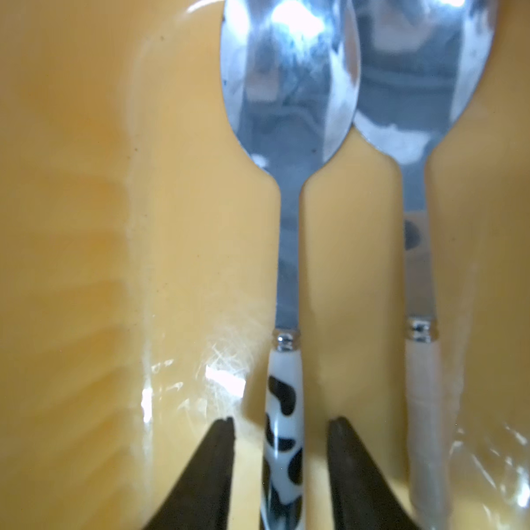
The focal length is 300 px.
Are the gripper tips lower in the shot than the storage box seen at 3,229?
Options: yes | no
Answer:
yes
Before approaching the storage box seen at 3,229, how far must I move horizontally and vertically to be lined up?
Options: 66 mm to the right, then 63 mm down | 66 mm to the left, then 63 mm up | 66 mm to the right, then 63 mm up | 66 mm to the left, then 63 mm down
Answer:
66 mm to the left, then 63 mm up
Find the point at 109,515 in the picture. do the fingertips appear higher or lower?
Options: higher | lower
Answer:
higher
